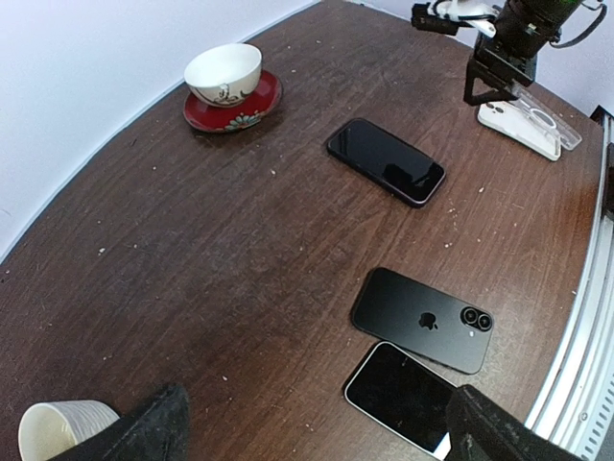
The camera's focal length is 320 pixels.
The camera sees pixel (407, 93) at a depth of 18.5 in.
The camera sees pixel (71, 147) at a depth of 16.3 in.
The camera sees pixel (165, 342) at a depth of 12.3 in.
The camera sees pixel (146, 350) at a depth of 12.1 in.
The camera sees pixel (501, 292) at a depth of 12.8 in.
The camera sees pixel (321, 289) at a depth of 13.2 in.
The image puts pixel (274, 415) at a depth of 11.0 in.
